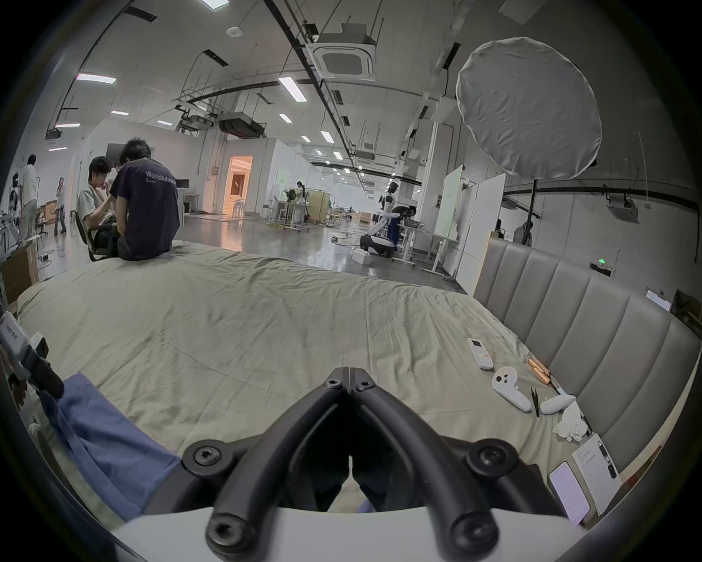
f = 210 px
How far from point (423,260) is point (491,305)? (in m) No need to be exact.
About 4.1 m.
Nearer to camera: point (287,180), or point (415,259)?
Point (415,259).
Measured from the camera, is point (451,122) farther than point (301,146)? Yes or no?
No.
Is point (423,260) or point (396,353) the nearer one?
Point (396,353).
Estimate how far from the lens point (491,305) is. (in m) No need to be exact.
About 0.8 m.
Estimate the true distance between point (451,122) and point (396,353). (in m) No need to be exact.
About 7.0 m.
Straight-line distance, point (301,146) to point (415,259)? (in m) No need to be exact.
About 6.2 m.
